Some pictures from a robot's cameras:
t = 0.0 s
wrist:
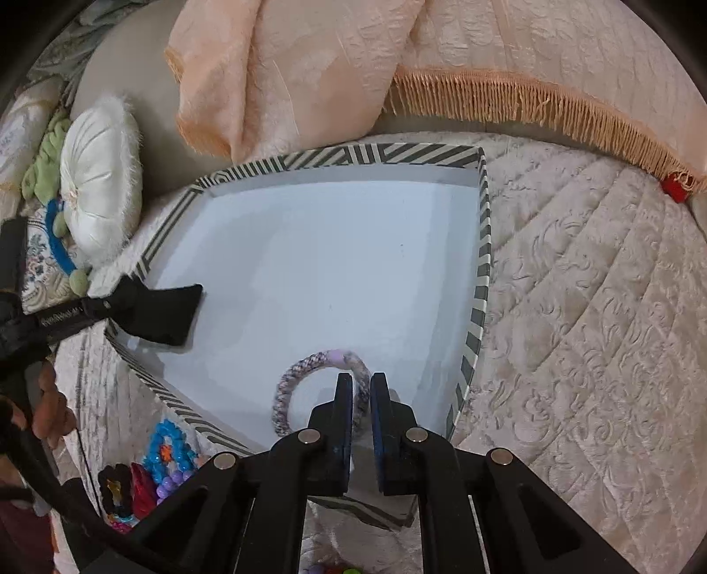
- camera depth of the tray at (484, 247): 12.2 cm
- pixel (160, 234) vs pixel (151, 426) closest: pixel (151, 426)
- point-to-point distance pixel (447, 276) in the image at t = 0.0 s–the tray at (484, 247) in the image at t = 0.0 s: 3.6 cm
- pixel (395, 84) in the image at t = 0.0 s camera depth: 19.4 cm
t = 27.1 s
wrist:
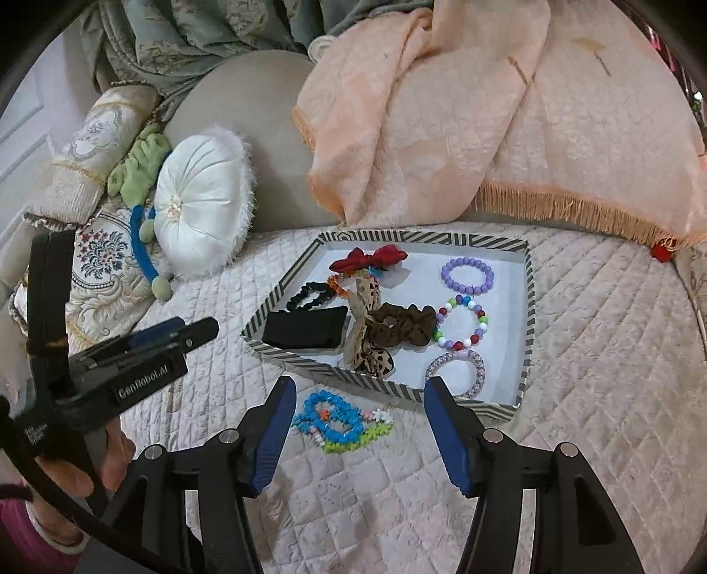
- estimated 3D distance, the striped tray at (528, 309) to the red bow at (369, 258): 21.8 cm
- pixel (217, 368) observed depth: 35.9 cm
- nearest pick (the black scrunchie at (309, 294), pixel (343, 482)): pixel (343, 482)
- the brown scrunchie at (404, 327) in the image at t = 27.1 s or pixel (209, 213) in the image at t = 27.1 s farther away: pixel (209, 213) in the image at t = 27.1 s
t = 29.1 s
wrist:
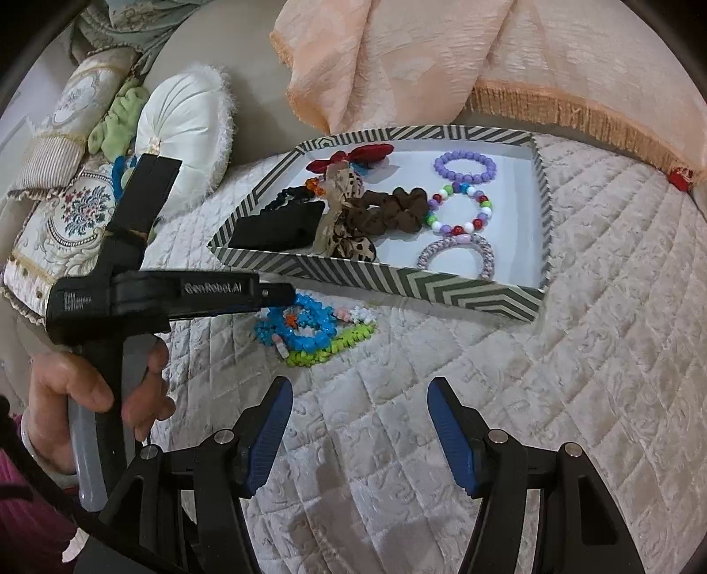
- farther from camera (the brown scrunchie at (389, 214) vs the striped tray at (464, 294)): the brown scrunchie
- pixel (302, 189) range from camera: 31.4 cm
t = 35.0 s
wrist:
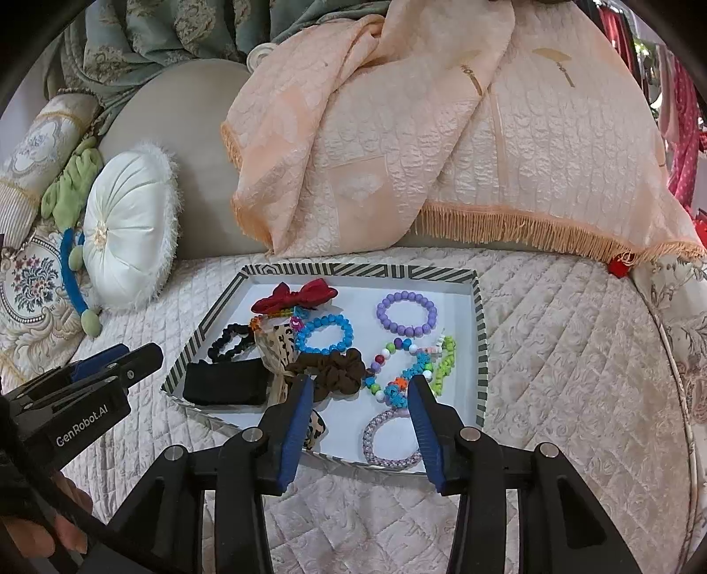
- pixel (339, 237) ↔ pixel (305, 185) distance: 10.1 cm
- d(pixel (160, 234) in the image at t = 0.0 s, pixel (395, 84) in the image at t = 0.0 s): 30.7 cm
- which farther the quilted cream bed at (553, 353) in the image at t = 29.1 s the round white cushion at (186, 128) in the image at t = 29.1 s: the round white cushion
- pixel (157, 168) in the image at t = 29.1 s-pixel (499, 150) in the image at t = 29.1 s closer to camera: pixel (157, 168) in the image at t = 29.1 s
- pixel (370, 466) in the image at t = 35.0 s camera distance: 17.1 cm
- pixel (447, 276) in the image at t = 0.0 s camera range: 15.5 cm
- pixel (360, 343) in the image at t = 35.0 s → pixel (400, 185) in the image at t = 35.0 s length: 21.1 cm
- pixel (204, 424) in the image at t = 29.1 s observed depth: 18.9 cm
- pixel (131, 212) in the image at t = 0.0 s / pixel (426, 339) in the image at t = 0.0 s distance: 53.0 cm
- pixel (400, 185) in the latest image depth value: 32.8 cm
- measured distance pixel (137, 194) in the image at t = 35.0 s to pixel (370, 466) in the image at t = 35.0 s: 57.9 cm
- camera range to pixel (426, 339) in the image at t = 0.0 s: 14.2 cm
